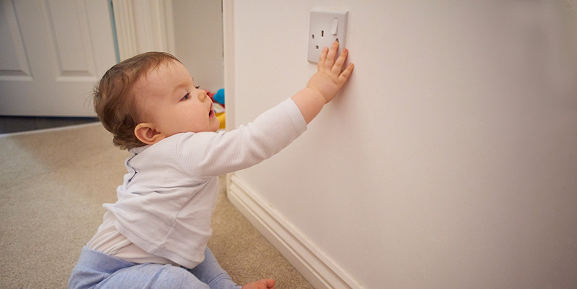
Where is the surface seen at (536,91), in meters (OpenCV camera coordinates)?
(0.29, -0.06, 0.39)

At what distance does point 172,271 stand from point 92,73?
151 centimetres

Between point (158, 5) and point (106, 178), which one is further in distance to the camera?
point (158, 5)

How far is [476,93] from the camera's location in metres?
0.44

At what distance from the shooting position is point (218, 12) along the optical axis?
5.54ft

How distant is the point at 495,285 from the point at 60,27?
2.00 metres

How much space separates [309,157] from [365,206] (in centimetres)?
18

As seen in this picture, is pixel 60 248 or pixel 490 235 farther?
pixel 60 248

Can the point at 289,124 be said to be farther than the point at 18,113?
No

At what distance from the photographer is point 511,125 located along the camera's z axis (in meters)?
0.42

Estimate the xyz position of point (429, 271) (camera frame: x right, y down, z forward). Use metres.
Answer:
(0.24, 0.22, 0.57)

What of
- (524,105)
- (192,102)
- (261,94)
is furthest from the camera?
(261,94)

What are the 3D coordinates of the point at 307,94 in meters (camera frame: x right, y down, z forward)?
(0.03, -0.09, 0.60)

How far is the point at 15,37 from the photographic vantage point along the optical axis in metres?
1.63

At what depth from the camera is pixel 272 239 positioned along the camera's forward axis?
0.95 meters

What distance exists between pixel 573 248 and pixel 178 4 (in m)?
1.68

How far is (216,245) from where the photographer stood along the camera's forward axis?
0.95 m

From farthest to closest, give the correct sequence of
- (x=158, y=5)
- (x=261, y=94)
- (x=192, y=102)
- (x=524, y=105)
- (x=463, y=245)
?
(x=158, y=5) > (x=261, y=94) > (x=192, y=102) > (x=463, y=245) > (x=524, y=105)

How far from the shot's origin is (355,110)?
2.02ft

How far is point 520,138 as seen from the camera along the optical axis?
417mm

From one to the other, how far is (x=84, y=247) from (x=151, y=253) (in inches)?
5.6

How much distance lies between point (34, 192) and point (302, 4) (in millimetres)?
1100

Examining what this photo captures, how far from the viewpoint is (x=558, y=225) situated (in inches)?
16.0
